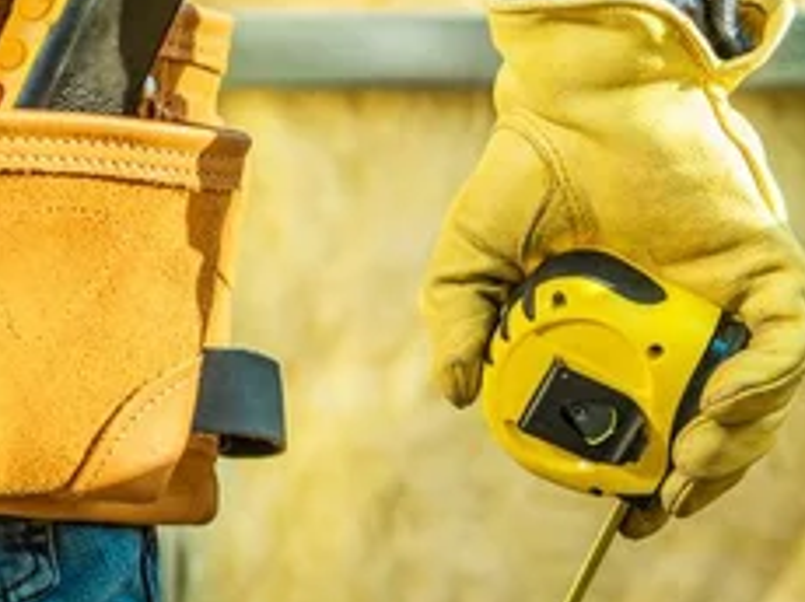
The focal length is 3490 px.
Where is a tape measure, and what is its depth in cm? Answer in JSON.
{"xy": [600, 372], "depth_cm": 131.5}
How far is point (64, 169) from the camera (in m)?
1.115
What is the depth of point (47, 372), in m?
1.124
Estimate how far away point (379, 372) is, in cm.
188.3
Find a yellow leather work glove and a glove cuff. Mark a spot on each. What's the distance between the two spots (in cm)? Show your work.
Yellow leather work glove: pixel (642, 204), depth: about 129.0 cm
Glove cuff: pixel (628, 40), depth: about 124.6 cm
Gap across the image: about 5.7 cm
Depth gap = 129.0 - 124.6 = 4.4 cm
Distance = sqrt(gap across the image^2 + depth gap^2) = sqrt(5.7^2 + 4.4^2) = 7.2 cm
